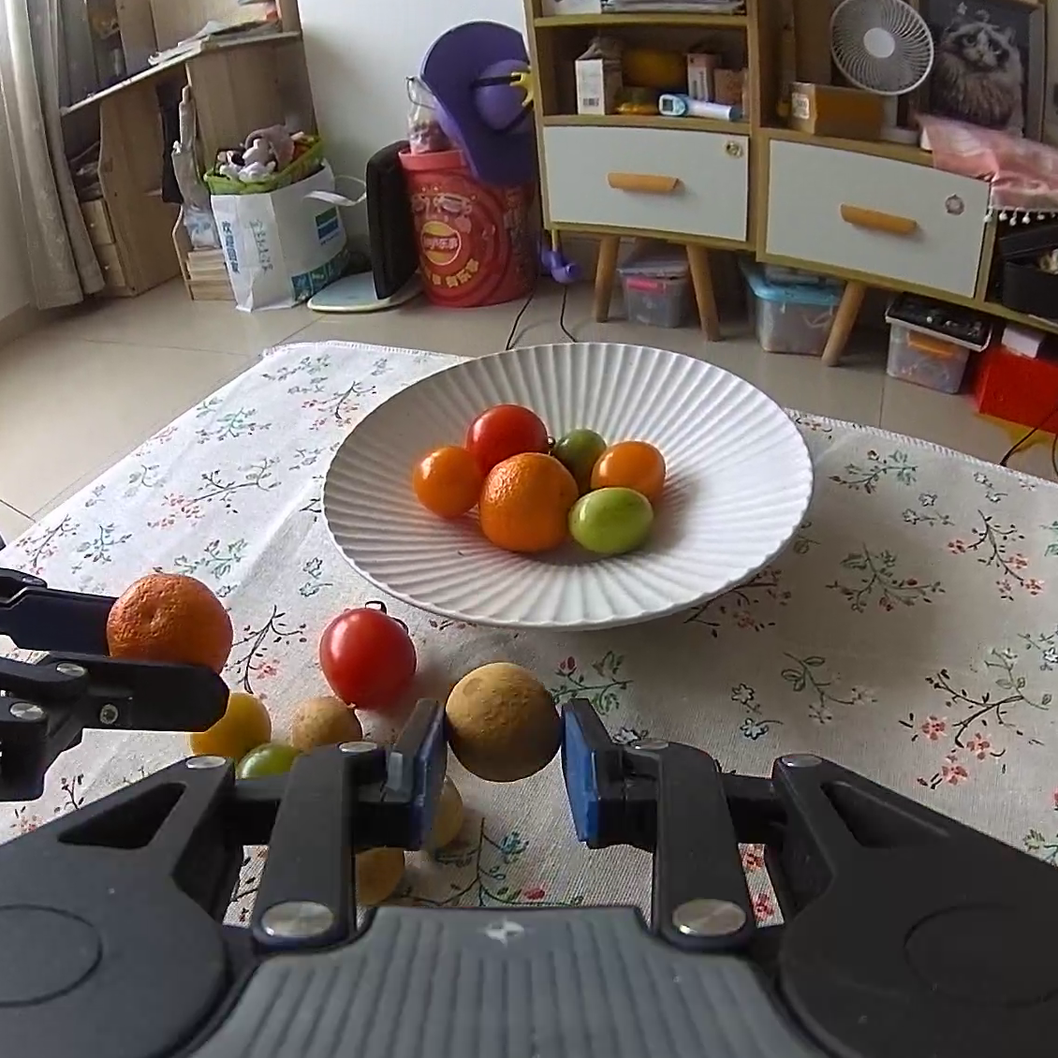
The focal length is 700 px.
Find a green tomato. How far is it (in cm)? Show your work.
Pixel: (609, 520)
Edge pixels: (569, 521), (652, 521)
Apparent span = 652 - 569 = 83 px
True span ≈ 3.3 cm
Distance from the camera = focal length × true span / apparent span = 700 × 3.3 / 83 = 27.8 cm
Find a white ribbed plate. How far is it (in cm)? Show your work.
Pixel: (739, 486)
Edge pixels: (325, 485), (812, 485)
Apparent span = 812 - 325 = 487 px
True span ≈ 20.0 cm
Distance from the camera = focal length × true span / apparent span = 700 × 20.0 / 487 = 28.7 cm
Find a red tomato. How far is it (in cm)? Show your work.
Pixel: (369, 659)
Edge pixels: (348, 610), (387, 706)
Apparent span = √((387 - 348)² + (706 - 610)²) = 104 px
True span ≈ 3.6 cm
Distance from the camera = focal length × true span / apparent span = 700 × 3.6 / 104 = 24.2 cm
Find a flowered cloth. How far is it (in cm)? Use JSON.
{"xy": [1014, 651], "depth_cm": 23.0}
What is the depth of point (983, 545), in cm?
27.8
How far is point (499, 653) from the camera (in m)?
0.260
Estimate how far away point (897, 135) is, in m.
0.825
